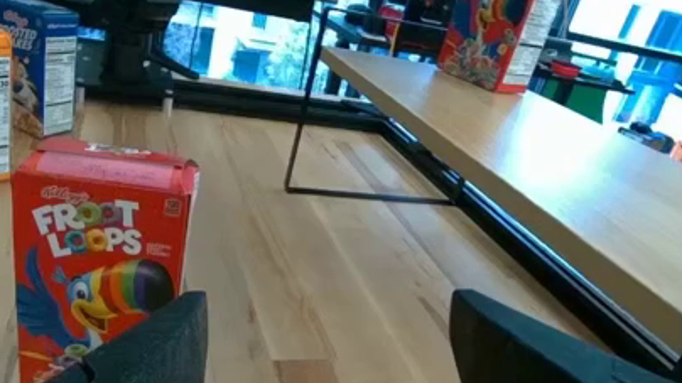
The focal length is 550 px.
- How much further away from here is pixel (x=110, y=105) than the shelf near (x=578, y=147), in centimeters?
- 28.9 cm
- what is distance between the shelf near (x=578, y=147) and pixel (x=539, y=368)
(Unit: centimeters)
- 31.9 cm
- Let me know the depth of pixel (x=535, y=137). (Unit: centimeters)
- 36.4 cm
- From the camera's point of view, is pixel (x=335, y=186) or pixel (x=539, y=368) farther away?
- Pixel (x=335, y=186)
- Given pixel (x=561, y=328) and pixel (x=662, y=208), return the one farther from the camera.
- Pixel (x=561, y=328)
- Report the point-to-point distance between pixel (x=662, y=208) and pixel (x=535, y=137). (Unit: centimeters)
- 9.5 cm
